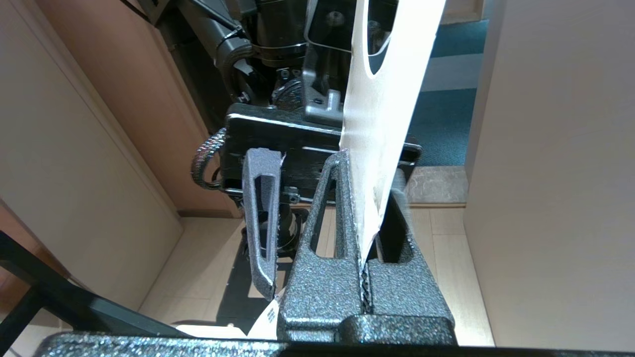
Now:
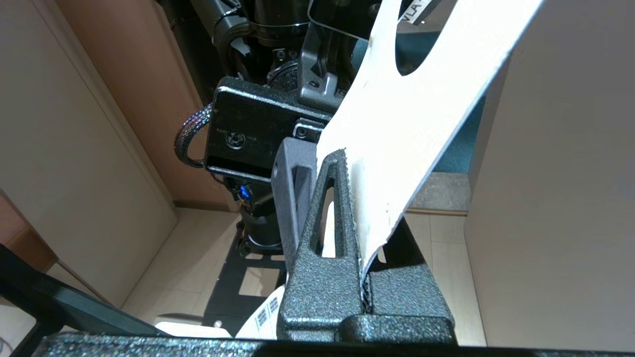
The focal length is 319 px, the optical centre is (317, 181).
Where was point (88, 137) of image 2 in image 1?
[91, 153]
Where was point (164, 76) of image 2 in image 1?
[161, 89]
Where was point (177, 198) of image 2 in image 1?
[181, 208]
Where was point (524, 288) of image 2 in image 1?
[523, 275]
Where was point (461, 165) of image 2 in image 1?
[457, 157]
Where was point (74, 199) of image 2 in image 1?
[81, 215]
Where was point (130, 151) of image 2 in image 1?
[132, 165]
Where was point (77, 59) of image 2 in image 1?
[75, 78]
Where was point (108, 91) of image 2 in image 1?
[107, 107]
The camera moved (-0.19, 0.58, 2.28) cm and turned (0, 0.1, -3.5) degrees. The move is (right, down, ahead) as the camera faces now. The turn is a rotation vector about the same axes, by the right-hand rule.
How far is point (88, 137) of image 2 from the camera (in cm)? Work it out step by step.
Same point in image 1: (91, 153)
Lens distortion: small
Corrected for the turn = (91, 153) rotated by (0, -0.1, 3.5) degrees = (92, 139)
Disparity in x = 92 − 88 = 4 px, too small to triangulate
Estimated depth ≈ 112.2 cm
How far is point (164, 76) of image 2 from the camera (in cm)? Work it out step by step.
Same point in image 1: (161, 89)
Lens distortion: small
Corrected for the turn = (161, 89) rotated by (0, -0.1, 3.5) degrees = (166, 80)
Disparity in y = 80 − 76 = 4 px, too small to triangulate
Estimated depth ≈ 114.0 cm
